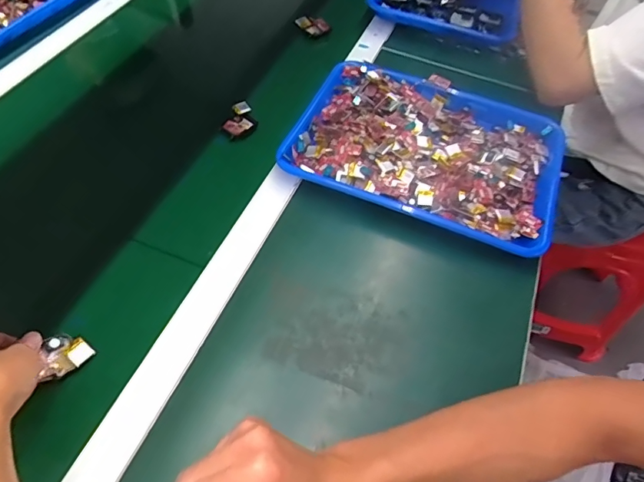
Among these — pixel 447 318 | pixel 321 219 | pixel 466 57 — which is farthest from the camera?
pixel 466 57

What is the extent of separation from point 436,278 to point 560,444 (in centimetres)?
19.6

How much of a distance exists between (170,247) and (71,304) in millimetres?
756

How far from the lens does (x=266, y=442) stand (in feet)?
1.047

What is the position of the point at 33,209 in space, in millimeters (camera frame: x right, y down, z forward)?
(-787, -85, 1274)

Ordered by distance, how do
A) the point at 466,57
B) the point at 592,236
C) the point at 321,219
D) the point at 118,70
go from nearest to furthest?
the point at 321,219
the point at 466,57
the point at 592,236
the point at 118,70

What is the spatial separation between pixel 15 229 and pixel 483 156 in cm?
123.2

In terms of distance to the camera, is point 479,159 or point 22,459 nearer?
point 22,459

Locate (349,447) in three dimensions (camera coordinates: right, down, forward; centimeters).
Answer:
(2.2, 16.6, 37.4)

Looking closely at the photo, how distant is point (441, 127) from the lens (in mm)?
634

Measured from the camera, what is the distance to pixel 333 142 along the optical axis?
588 mm

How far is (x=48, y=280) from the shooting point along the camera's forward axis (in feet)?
4.391

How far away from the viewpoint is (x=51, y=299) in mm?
1353

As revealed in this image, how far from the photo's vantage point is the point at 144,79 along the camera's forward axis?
4.070 ft

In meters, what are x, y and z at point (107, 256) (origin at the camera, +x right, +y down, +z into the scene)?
(-0.630, 0.046, 1.370)

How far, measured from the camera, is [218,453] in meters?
0.325

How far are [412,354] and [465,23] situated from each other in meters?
0.568

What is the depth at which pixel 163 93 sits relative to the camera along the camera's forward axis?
1.265 m

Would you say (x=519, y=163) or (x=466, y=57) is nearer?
(x=519, y=163)

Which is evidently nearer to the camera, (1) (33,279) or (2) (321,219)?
(2) (321,219)

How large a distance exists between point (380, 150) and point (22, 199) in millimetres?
1098

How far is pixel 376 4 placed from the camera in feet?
2.506

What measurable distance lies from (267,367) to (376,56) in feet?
1.806
